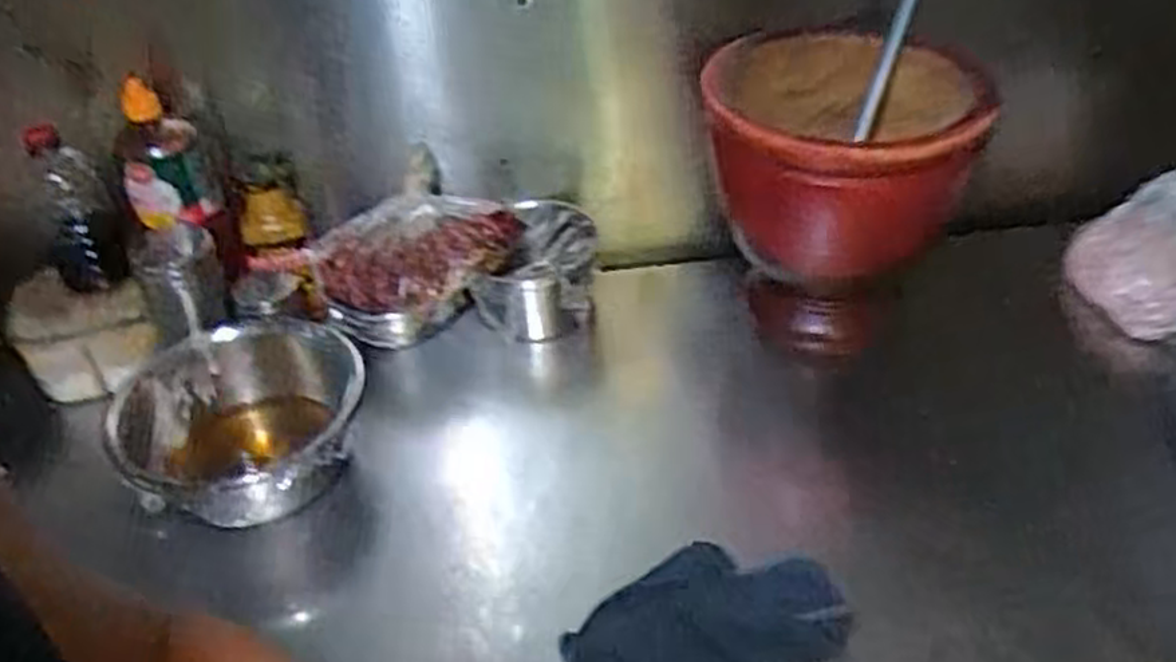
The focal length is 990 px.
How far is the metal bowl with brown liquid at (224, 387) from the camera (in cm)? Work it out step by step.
Edge pixels: (103, 420), (353, 418)
Actual span ≈ 21.4 cm
Span in the image = √((353 - 103)² + (420 - 418)²) = 250 px
Depth = focal length × actual span / span in the image = 990 × 21.4 / 250 = 84.7 cm
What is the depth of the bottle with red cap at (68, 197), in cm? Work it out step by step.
Edge pixels: (49, 122), (94, 293)
Actual span ≈ 16.0 cm
Span in the image = √((94 - 49)² + (293 - 122)²) = 177 px
Depth = focal length × actual span / span in the image = 990 × 16.0 / 177 = 89.5 cm
